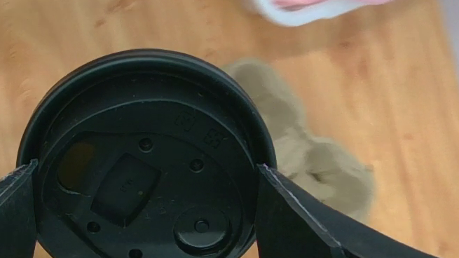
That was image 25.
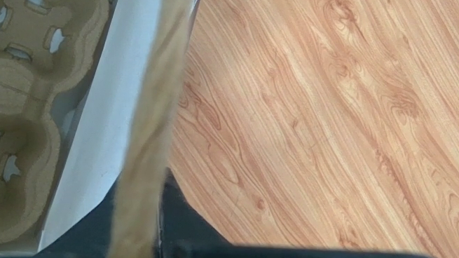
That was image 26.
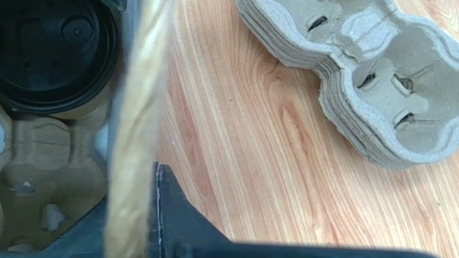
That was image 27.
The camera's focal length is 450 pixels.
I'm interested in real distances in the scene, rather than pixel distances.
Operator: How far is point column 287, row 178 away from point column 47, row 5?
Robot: 25.7 centimetres
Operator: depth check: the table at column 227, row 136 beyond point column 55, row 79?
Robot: Yes
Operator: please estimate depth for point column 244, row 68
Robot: 42.5 centimetres
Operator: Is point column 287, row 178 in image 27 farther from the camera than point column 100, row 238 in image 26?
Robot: Yes
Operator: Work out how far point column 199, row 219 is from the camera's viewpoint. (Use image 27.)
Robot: 9.9 centimetres
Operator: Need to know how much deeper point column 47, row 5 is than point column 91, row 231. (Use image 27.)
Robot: 16.1 centimetres
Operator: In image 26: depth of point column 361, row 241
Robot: 48.1 centimetres
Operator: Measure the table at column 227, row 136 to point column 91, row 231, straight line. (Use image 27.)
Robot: 32.4 centimetres
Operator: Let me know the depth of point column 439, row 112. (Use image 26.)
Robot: 52.6 centimetres
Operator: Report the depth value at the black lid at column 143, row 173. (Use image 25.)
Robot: 13.9 centimetres
